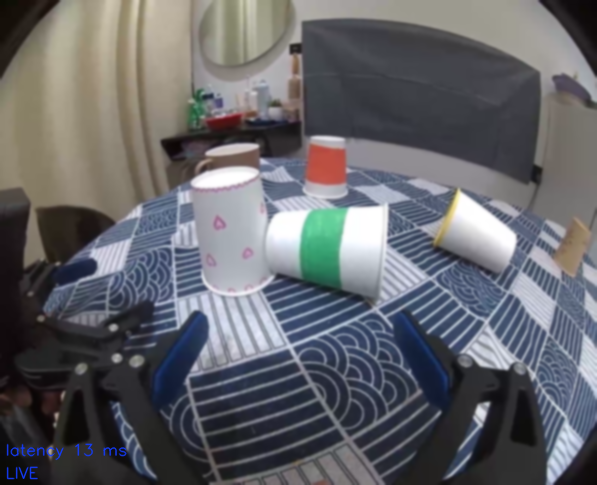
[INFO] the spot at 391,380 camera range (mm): 119
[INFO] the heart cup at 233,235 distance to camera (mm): 158
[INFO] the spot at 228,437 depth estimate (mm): 90
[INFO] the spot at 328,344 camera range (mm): 145
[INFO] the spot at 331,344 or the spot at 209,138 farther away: spot at 209,138
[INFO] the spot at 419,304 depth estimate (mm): 170
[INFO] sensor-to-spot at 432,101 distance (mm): 679
